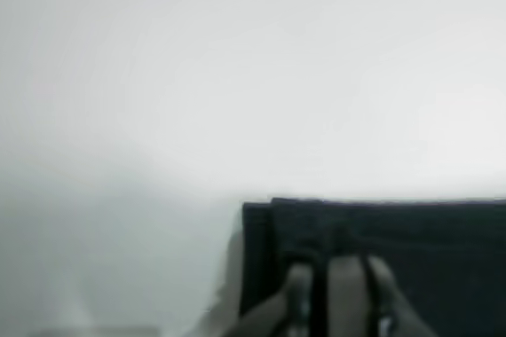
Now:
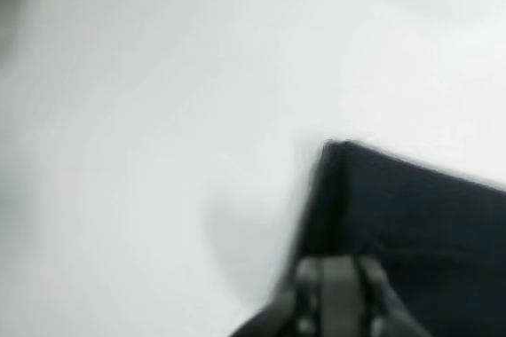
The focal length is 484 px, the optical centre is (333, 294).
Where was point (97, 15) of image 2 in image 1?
out of view
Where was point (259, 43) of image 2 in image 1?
out of view
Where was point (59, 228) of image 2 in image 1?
[58, 89]
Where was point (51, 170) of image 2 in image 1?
[31, 12]
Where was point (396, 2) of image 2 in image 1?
out of view
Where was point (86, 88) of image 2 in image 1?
out of view
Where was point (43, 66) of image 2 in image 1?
out of view
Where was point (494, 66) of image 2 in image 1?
out of view
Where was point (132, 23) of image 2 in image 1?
out of view
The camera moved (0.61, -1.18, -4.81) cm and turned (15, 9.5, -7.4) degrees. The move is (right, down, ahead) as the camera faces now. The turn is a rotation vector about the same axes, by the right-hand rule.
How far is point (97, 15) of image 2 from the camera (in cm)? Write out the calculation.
Match in image 1: out of view, so can't triangulate
Estimated depth: about 22.5 cm
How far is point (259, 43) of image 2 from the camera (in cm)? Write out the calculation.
Match in image 1: out of view, so can't triangulate
Estimated depth: about 23.3 cm
